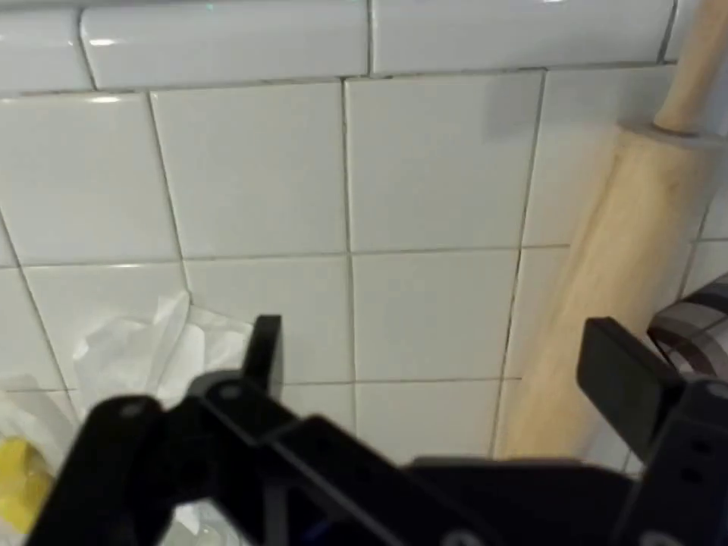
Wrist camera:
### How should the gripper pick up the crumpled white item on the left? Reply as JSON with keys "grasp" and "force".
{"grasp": "pinch a raised fold between the fingers", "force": "light, to avoid tearing it"}

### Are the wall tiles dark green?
No, the wall tiles are white.

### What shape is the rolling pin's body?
A long cylinder

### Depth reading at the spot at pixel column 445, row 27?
301 mm

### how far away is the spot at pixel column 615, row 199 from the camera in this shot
306 mm

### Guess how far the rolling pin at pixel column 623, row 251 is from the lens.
312 mm

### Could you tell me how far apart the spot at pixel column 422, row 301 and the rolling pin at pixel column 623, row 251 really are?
131 mm

